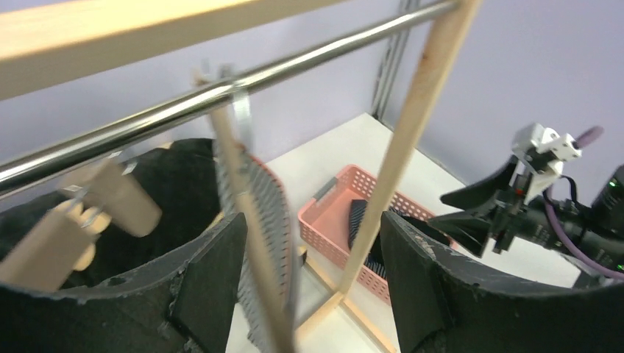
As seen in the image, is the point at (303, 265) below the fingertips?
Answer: yes
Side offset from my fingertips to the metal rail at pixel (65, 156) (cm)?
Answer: left 7.5
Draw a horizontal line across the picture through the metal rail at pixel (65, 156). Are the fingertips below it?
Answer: yes
